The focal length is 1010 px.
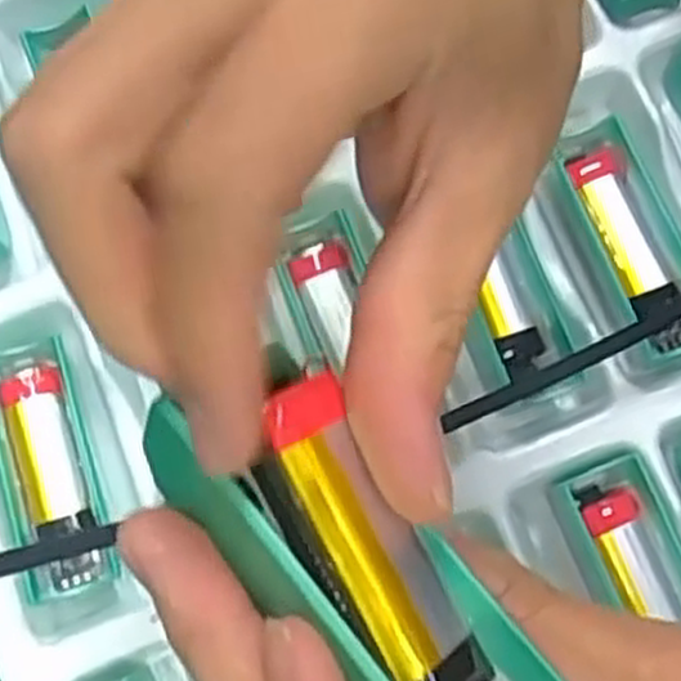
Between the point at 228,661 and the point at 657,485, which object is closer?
the point at 228,661

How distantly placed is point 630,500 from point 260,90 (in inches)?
8.45

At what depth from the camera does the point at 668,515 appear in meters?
0.31

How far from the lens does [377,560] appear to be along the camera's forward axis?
0.517 feet

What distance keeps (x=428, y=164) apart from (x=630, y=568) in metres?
0.19

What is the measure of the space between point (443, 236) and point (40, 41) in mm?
238

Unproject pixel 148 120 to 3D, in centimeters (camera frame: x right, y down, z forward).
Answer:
(-2.8, -3.3, 14.7)

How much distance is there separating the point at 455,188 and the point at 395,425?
0.04m

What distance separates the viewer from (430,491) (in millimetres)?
156

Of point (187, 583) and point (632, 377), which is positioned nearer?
point (187, 583)

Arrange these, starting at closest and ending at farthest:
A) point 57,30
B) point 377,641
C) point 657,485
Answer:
point 377,641, point 657,485, point 57,30

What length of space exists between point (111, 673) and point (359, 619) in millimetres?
185

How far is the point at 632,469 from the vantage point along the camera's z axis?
30.7 cm

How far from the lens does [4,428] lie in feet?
1.08

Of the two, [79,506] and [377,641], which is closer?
[377,641]

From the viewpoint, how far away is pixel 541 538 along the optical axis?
32.7cm

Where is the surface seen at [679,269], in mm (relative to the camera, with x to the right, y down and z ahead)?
(107, -22, 314)

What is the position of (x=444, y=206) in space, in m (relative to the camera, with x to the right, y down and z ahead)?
(0.017, -0.022, 0.163)

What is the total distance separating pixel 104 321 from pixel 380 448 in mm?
46

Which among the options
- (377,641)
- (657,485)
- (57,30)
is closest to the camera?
(377,641)

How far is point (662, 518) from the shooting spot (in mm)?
306

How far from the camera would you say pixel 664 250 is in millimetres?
314

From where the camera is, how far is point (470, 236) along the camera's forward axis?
0.17 meters
